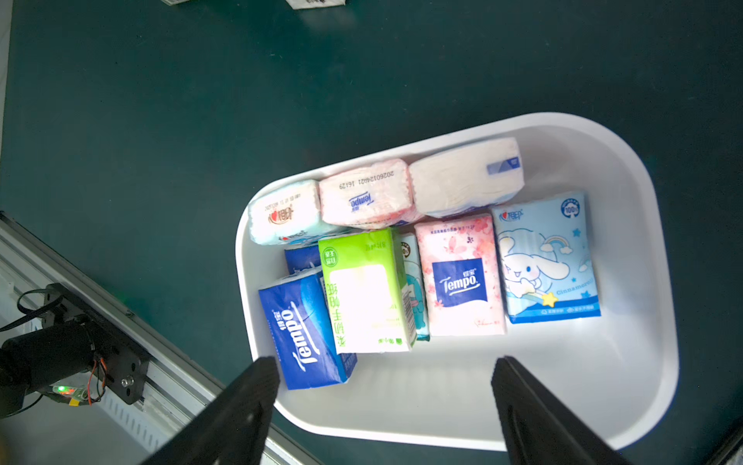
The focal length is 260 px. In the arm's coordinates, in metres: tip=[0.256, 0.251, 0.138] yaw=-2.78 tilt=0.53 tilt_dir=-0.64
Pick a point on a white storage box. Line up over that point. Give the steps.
White storage box: at (419, 396)
Where the gripper would land: (422, 300)
Gap right in the picture ≈ -0.002 m
Gap up in the picture ≈ -0.068 m
Picture right, in the arm's axes = (cos(yaw), sin(yaw)) = (cos(-2.78), sin(-2.78)) = (-0.935, -0.354)
Picture up, in the arm's axes = (-sin(yaw), cos(yaw)) = (0.354, -0.935)
Move = gap right · picture right + gap up · picture up = -0.002 · (-0.935, -0.354) + (-0.068) · (0.354, -0.935) = (-0.022, 0.064) m
New position = tip + move = (0.256, 0.251) + (-0.022, 0.064) = (0.234, 0.315) m
Length of the move = √((-0.022)² + 0.064²) = 0.068 m
Lined up before moving (within 0.02 m)? 0.068 ≥ 0.02, so no
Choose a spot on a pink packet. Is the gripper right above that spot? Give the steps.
Pink packet: at (455, 243)
Where the gripper would land: (422, 300)
Gap right in the picture ≈ 0.022 m
Gap up in the picture ≈ 0.040 m
Picture right, in the arm's axes = (cos(yaw), sin(yaw)) = (cos(-2.78), sin(-2.78)) = (-0.935, -0.354)
Picture up, in the arm's axes = (-sin(yaw), cos(yaw)) = (0.354, -0.935)
Move = gap right · picture right + gap up · picture up = 0.022 · (-0.935, -0.354) + 0.040 · (0.354, -0.935) = (-0.006, -0.045) m
New position = tip + move = (0.256, 0.251) + (-0.006, -0.045) = (0.250, 0.206) m
Length of the move = √((-0.006)² + (-0.045)²) = 0.045 m
Lined up (within 0.02 m)? 0.045 ≥ 0.02, so no
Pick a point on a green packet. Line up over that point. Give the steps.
Green packet: at (372, 320)
Where the gripper would land: (422, 300)
Gap right in the picture ≈ -0.028 m
Gap up in the picture ≈ -0.006 m
Picture right, in the arm's axes = (cos(yaw), sin(yaw)) = (cos(-2.78), sin(-2.78)) = (-0.935, -0.354)
Picture up, in the arm's axes = (-sin(yaw), cos(yaw)) = (0.354, -0.935)
Move = gap right · picture right + gap up · picture up = -0.028 · (-0.935, -0.354) + (-0.006) · (0.354, -0.935) = (0.024, 0.016) m
New position = tip + move = (0.256, 0.251) + (0.024, 0.016) = (0.280, 0.267) m
Length of the move = √(0.024² + 0.016²) = 0.029 m
Lined up before moving (within 0.02 m)? 0.029 ≥ 0.02, so no
